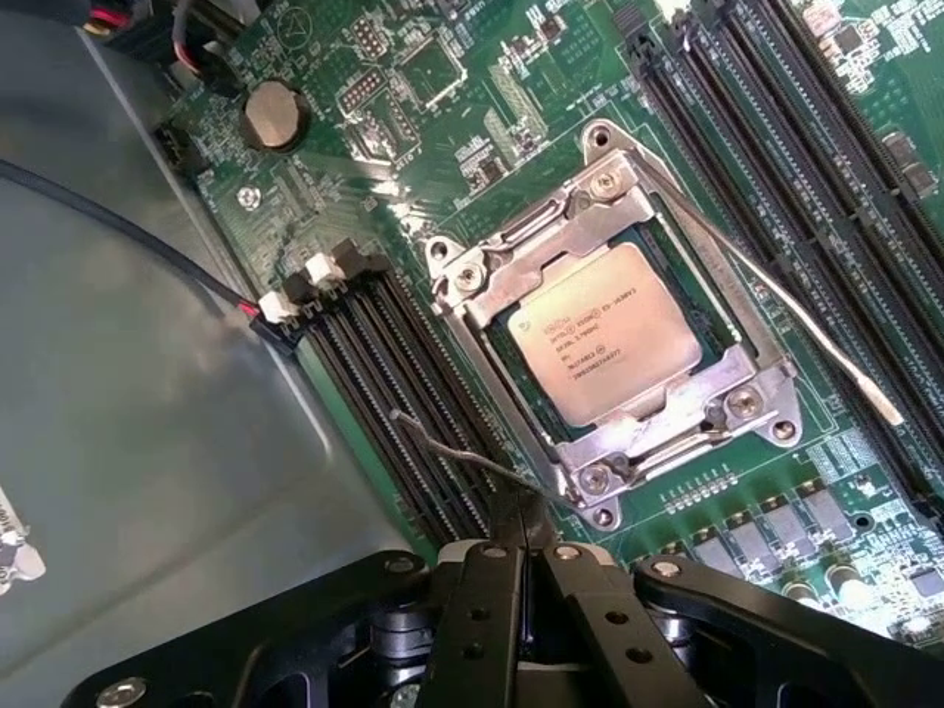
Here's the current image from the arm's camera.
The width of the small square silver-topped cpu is 0.043m.
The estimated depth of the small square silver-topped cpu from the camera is 0.162m.
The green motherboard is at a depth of 0.173m.
